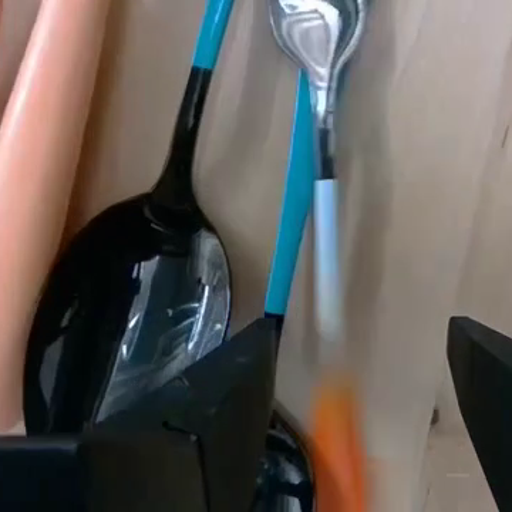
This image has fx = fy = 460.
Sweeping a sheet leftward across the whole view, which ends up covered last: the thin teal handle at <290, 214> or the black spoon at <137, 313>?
the black spoon

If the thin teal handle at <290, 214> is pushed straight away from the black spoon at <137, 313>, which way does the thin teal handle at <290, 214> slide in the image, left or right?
right

